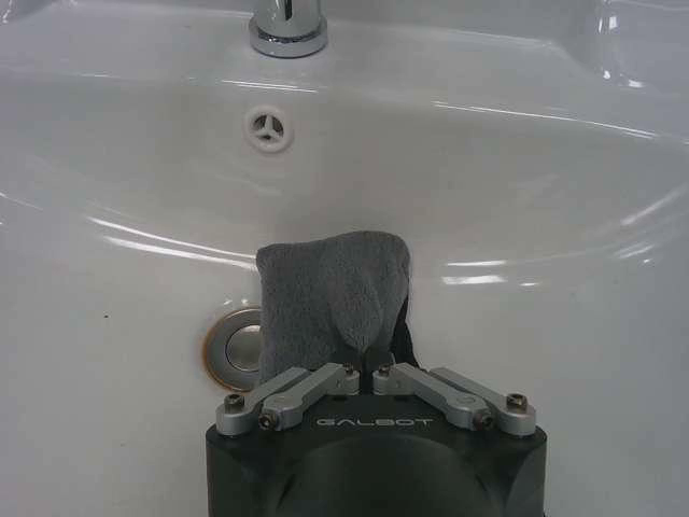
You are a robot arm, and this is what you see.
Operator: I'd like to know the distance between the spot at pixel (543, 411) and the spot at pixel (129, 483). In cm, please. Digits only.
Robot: 22.2
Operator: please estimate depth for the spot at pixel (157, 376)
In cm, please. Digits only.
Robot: 24.6
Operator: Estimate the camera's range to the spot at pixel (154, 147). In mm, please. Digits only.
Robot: 256
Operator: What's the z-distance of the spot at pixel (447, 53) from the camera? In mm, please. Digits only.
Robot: 265
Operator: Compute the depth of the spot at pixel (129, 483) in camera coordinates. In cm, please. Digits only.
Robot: 20.9
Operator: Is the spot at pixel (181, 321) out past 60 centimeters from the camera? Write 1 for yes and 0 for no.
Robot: 0
